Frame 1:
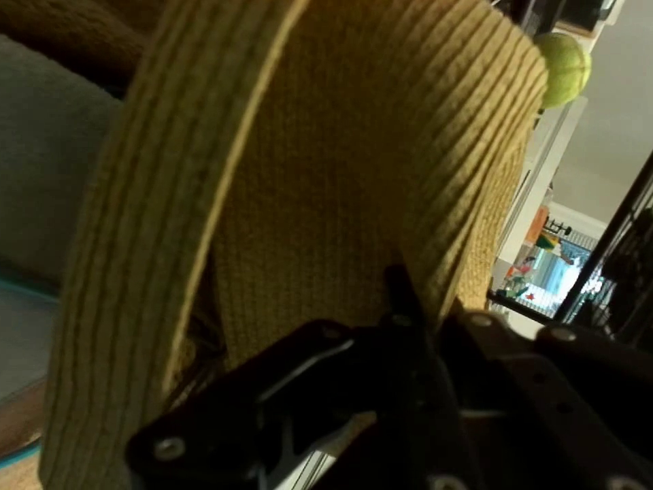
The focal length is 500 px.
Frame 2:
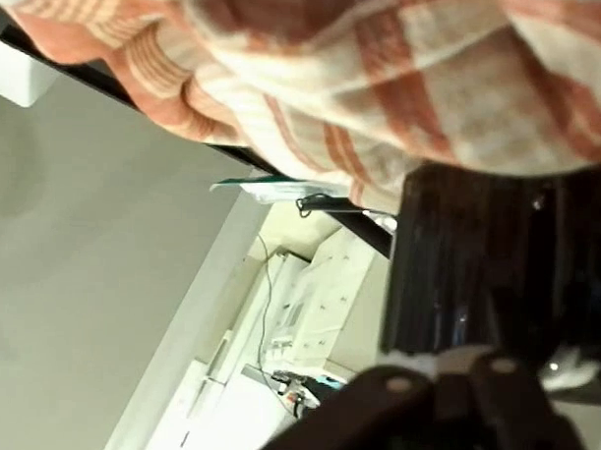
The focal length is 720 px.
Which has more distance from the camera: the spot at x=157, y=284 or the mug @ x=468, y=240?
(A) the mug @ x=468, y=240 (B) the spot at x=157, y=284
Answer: B
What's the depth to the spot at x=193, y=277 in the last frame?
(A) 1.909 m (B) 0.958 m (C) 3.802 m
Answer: A
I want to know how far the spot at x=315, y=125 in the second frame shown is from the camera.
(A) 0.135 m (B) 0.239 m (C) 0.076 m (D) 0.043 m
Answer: B
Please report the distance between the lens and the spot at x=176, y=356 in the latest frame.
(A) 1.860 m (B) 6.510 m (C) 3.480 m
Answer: A
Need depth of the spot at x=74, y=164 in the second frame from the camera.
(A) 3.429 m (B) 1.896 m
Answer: B
